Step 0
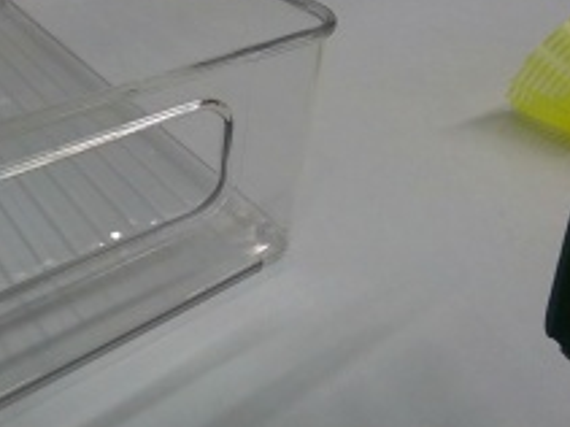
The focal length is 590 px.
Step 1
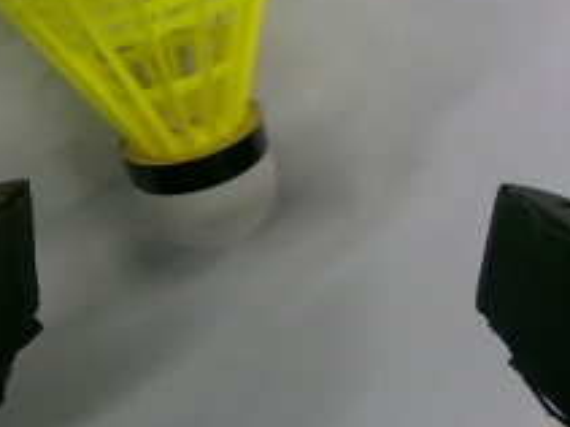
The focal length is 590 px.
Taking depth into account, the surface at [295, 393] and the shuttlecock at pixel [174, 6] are 4 inches apart.
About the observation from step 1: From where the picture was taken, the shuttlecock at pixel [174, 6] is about 3 inches away.
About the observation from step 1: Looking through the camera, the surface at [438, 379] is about 6 inches away.
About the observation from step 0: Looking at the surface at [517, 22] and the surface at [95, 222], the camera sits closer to the surface at [95, 222].
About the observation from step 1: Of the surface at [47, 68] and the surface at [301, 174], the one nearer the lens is the surface at [47, 68].
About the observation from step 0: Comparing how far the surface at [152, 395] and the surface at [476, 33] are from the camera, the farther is the surface at [476, 33].
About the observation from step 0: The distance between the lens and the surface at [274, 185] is 7 inches.
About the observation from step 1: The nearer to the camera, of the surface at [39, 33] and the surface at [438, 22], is the surface at [39, 33].
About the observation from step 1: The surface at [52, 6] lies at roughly 3 inches from the camera.
